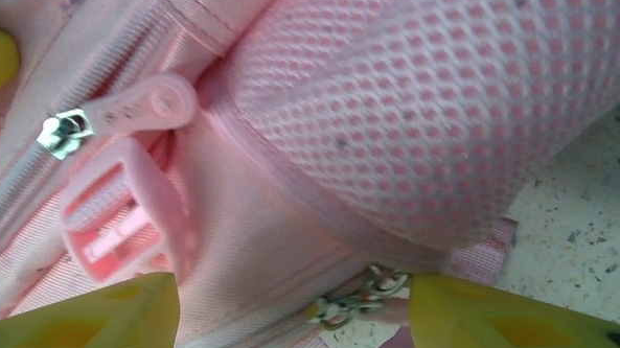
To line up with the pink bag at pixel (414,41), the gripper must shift right.
